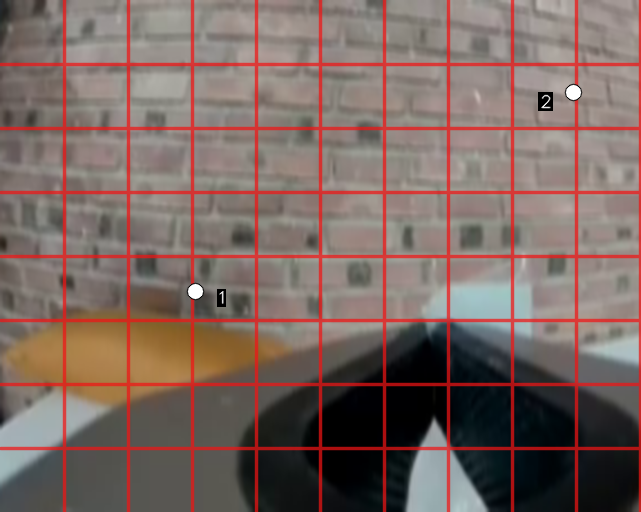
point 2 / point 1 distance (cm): 78.1
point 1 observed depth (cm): 60.0
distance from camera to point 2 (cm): 46.3
